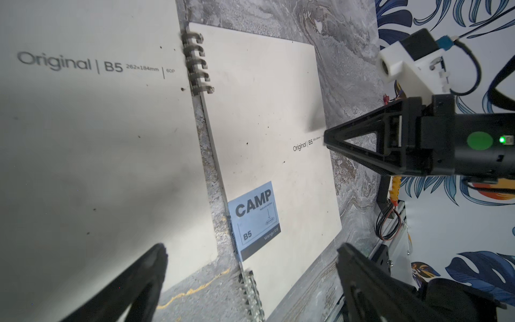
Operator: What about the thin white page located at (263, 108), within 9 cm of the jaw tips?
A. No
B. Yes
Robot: A
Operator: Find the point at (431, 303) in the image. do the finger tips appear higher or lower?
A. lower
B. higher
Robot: B
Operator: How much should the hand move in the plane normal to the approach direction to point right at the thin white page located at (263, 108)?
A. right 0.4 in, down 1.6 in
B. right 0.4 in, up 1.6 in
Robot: B
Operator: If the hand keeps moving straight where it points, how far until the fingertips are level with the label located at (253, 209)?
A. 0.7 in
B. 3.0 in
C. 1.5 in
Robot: B
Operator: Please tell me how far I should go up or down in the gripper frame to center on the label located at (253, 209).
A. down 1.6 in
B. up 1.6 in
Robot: A
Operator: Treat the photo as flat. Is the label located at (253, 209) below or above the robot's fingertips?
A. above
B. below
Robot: A
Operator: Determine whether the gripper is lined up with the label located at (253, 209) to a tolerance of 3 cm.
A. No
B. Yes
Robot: A
